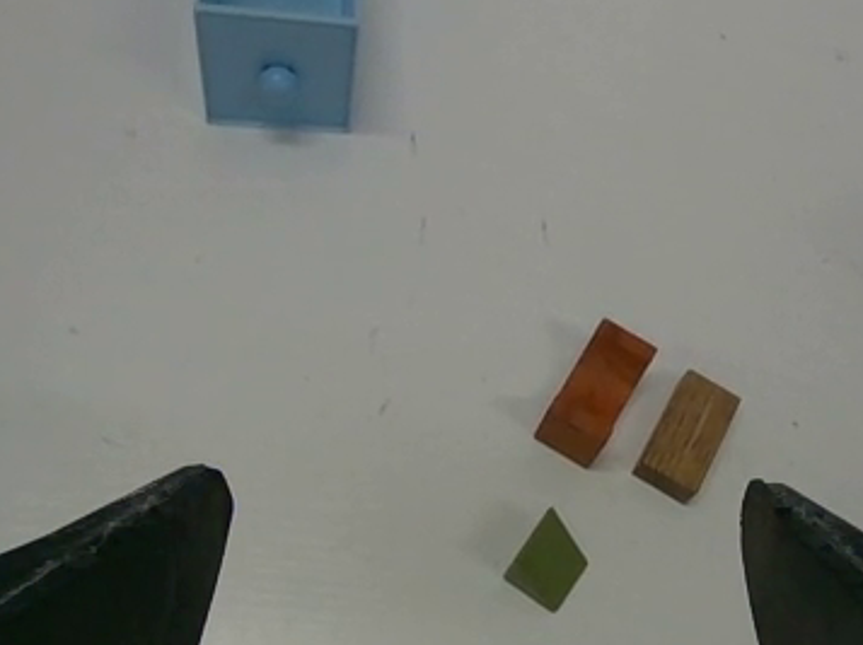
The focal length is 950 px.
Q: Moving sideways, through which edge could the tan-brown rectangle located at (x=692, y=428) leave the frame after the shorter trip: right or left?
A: Right.
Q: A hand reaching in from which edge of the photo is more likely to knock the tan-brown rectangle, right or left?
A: Right.
